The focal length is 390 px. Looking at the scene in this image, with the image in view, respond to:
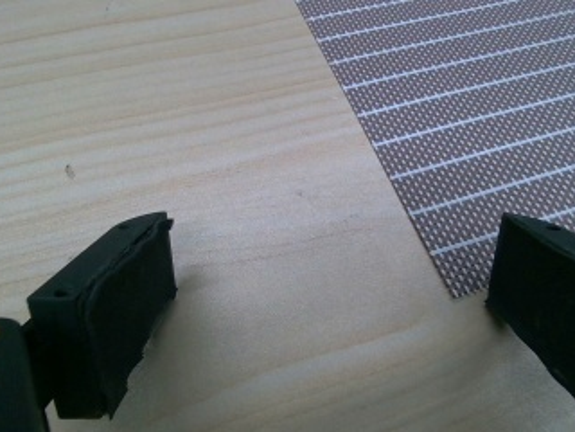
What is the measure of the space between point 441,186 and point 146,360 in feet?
0.300

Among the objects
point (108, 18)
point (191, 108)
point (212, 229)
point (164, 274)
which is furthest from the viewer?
point (108, 18)

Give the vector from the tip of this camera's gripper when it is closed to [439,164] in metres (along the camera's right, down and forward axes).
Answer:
(0.033, -0.023, 0.003)

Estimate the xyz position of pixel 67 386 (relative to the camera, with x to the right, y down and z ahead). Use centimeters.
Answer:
(-3.5, 2.7, 6.3)

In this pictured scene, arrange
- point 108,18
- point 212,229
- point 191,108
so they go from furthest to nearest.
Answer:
point 108,18 → point 191,108 → point 212,229

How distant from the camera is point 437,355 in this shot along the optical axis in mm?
91

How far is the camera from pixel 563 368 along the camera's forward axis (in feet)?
0.222

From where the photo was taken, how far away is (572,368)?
0.066m

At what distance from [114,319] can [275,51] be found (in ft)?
0.364

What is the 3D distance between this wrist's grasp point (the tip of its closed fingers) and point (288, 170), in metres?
0.025

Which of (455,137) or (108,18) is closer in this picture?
(455,137)

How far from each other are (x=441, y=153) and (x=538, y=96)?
0.146ft

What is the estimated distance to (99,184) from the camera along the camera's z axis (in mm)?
117

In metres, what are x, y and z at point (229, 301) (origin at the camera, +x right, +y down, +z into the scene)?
(-0.015, 0.022, 0.099)

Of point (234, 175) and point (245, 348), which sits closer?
point (245, 348)

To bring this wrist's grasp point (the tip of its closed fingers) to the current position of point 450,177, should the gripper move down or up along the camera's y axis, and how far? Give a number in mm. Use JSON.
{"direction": "up", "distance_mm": 19}

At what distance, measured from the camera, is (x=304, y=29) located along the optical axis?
147 millimetres

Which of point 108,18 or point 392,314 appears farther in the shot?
point 108,18

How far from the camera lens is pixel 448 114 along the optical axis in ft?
0.412

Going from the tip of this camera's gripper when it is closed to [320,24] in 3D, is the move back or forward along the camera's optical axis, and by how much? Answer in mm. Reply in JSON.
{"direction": "forward", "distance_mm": 35}

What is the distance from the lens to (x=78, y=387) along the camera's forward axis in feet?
0.206

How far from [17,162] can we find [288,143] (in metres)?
0.083

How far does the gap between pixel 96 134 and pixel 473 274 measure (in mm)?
120

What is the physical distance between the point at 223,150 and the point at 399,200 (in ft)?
0.181

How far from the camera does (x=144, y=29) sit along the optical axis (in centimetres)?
15.0

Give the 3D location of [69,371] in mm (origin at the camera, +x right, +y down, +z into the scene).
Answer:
(-34, 24, 62)

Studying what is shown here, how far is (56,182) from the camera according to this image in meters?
0.118
